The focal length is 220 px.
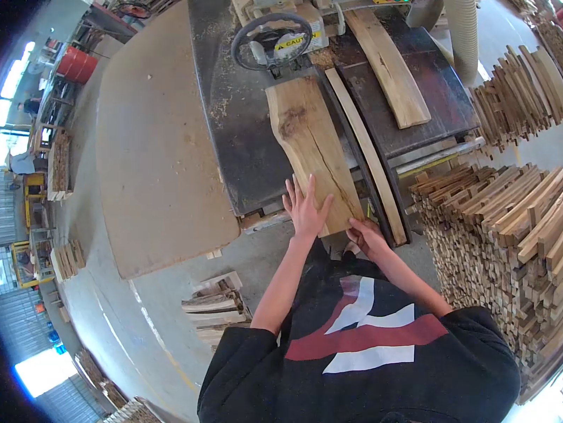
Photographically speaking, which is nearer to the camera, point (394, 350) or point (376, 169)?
point (394, 350)

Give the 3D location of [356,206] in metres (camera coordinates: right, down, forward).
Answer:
(0.201, -0.013, 0.558)

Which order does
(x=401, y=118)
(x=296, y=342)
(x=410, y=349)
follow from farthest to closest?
(x=401, y=118) > (x=296, y=342) > (x=410, y=349)

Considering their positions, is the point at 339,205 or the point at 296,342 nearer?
the point at 296,342

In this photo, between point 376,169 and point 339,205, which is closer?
point 376,169

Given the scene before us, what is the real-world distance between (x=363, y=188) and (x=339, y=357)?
462 mm

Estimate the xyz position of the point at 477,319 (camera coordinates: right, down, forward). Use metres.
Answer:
(0.341, 0.202, 0.228)

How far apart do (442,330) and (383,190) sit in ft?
1.23

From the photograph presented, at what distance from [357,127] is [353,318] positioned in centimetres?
45.3

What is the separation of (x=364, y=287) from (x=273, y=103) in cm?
54.5

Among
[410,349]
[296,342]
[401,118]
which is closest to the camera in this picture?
[410,349]

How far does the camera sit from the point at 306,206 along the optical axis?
563 millimetres

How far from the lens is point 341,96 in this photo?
0.52m

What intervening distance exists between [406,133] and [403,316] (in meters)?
0.52

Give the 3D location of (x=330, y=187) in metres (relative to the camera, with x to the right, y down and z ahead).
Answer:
(0.131, -0.065, 0.566)

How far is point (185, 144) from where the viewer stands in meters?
0.70

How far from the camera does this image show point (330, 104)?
54.7 cm

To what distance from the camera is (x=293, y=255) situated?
0.54 m

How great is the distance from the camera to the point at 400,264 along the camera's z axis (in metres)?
0.45

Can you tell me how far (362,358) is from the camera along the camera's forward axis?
0.21 metres

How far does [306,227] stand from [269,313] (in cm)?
23.7

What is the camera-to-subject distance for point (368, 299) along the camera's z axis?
375 mm

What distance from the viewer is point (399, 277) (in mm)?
437
